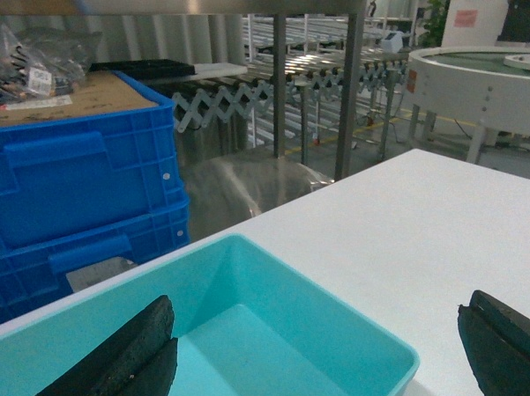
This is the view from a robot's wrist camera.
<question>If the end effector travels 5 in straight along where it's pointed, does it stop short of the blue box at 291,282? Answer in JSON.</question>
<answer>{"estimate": true}</answer>
